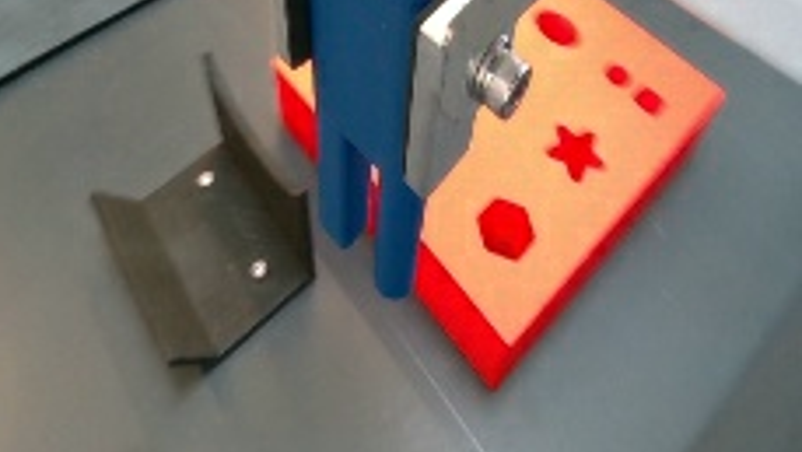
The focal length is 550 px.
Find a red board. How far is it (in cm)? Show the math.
Pixel: (537, 197)
Edge pixels: (432, 310), (646, 32)
Apparent span = √((646 - 432)² + (310 - 32)²) = 351 px
Actual span ≈ 23.2 cm
Depth = focal length · actual span / apparent span = 550 · 23.2 / 351 = 36.4 cm
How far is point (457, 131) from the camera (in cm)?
12.7
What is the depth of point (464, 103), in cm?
11.6
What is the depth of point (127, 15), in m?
0.518
